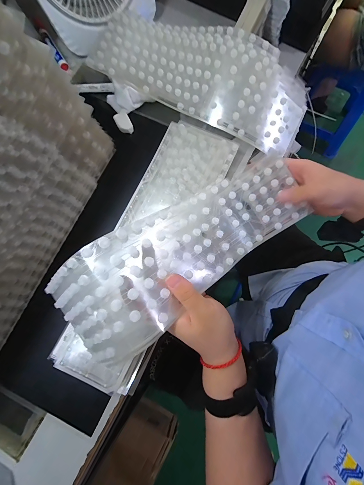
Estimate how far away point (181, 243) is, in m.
0.249
